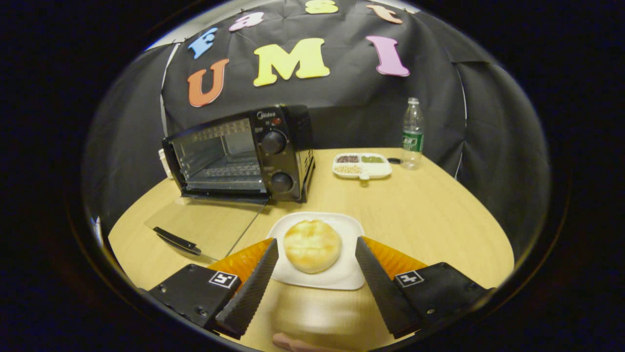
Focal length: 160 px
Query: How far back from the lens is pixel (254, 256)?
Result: About 10.7 centimetres from the camera.
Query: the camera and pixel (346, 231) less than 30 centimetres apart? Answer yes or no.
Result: yes
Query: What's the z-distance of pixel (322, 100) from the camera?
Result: Roughly 58.9 centimetres from the viewpoint.
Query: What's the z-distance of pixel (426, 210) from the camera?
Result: About 23.9 centimetres.
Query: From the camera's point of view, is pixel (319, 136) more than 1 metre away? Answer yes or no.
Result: no
